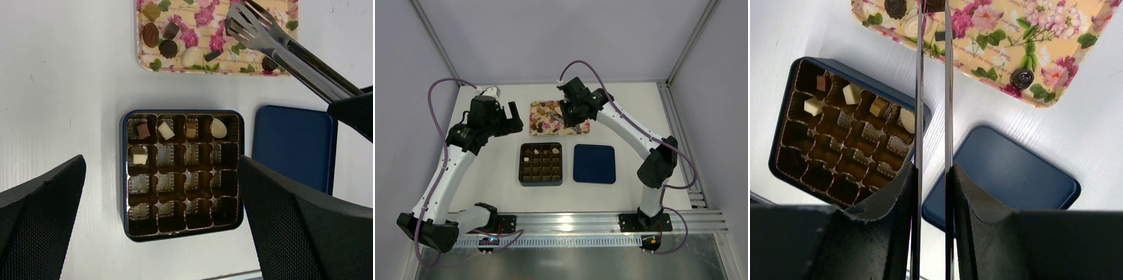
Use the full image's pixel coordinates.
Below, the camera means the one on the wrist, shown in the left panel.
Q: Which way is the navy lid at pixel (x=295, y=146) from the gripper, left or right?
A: It's right for the navy lid at pixel (x=295, y=146).
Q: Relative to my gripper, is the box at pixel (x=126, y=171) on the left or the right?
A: Pretty sure it's left.
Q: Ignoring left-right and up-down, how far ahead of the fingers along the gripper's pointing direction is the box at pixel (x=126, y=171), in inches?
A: Still 3.9 inches.
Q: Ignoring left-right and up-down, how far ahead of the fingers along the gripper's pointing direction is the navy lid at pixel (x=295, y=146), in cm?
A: 20.2 centimetres ahead.
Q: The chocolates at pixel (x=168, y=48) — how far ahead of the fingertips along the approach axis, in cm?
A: 27.3 centimetres or so.
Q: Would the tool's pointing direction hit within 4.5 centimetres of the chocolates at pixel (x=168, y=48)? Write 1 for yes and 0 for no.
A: 0
